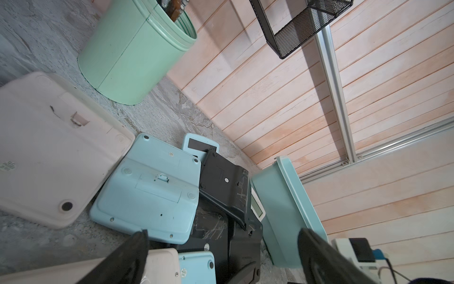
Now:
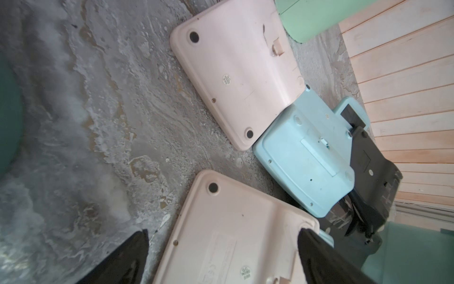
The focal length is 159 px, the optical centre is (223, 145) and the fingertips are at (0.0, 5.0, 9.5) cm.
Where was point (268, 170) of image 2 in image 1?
[115, 229]
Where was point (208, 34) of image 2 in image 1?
out of view
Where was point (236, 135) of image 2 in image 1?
[45, 215]
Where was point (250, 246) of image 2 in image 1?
out of view
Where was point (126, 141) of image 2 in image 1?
out of view
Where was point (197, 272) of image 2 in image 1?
out of view
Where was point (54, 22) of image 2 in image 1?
out of view
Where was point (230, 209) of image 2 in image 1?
out of view
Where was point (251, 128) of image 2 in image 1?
[67, 199]
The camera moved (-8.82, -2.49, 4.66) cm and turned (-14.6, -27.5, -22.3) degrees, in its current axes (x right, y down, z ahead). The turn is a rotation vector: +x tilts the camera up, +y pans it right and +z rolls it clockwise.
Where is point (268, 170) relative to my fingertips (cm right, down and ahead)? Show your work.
Same point in image 1: (115, 229)
Lens distortion: small
Without the rotation = (115, 229) rotated by (14.6, 27.5, 22.3) degrees = (196, 150)
Parallax in x = 196 - 268 = -72 px
Pixels from centre = 196 - 223 = -27 px
Depth = (focal length · move right - pixels from centre · move ahead) / parallax = (159 · (-8.82) - (-27) · 4.66) / (-72) = (-1402.38 - (-125.82)) / (-72) = -1276.56 / (-72) = 17.7 cm
Right of the camera ≈ 5.0 cm
Down from the camera ≈ 2.6 cm
Offset = (right, down, depth) - fingertips = (5.0, 2.6, 17.7) - (0.0, 5.0, 9.5) = (5.0, -2.4, 8.2) cm
Is that point where the fingertips would close? no
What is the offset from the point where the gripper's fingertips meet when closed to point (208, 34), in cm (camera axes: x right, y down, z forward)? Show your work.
Same point in image 1: out of view, so can't triangulate
Depth ≈ 12.8 cm
Right of the camera ≈ -1.1 cm
Down from the camera ≈ -8.4 cm
Offset = (right, down, depth) - fingertips = (-1.1, -8.4, 12.8) - (0.0, 5.0, 9.5) = (-1.1, -13.4, 3.3) cm
Is that point where the fingertips would close? no
